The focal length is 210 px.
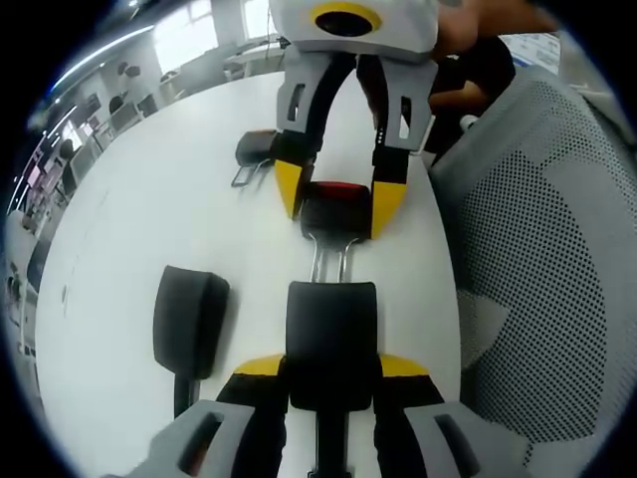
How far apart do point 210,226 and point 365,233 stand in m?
0.134

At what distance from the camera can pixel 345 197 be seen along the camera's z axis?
152mm

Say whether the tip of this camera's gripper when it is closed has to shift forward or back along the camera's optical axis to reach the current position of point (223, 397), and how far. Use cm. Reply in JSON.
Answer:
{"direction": "back", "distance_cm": 5.5}

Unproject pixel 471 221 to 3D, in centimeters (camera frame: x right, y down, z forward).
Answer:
(13.5, -3.0, 16.3)

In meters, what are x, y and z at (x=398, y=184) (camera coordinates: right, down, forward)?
(0.047, -0.045, 0.127)

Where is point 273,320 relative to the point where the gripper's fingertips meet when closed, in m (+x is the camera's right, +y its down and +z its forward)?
(-0.039, -0.014, 0.018)

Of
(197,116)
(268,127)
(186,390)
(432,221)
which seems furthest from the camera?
(197,116)

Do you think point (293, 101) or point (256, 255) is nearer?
point (293, 101)

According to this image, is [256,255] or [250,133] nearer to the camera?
[256,255]

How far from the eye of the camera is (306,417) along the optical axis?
10.5cm

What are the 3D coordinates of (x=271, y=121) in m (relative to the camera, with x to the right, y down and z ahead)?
(-0.078, -0.186, 0.251)

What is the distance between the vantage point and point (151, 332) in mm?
126

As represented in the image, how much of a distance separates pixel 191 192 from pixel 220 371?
0.181 metres

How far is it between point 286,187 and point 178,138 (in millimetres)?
293

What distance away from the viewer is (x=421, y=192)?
0.187 meters

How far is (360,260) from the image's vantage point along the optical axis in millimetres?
154

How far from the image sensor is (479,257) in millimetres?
149

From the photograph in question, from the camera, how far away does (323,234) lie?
150 millimetres

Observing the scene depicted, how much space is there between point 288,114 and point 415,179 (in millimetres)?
142

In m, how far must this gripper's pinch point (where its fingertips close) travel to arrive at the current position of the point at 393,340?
0.043

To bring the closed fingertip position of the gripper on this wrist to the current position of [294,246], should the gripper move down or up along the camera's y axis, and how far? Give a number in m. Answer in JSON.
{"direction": "up", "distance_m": 0.064}

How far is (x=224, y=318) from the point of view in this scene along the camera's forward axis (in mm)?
133

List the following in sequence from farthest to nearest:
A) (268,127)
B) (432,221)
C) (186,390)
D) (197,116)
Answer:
1. (197,116)
2. (268,127)
3. (432,221)
4. (186,390)

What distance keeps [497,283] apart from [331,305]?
13.3 cm

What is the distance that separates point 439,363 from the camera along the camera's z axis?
0.385 feet

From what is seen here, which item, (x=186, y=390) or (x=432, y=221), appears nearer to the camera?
(x=186, y=390)

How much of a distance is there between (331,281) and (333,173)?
10.9 centimetres
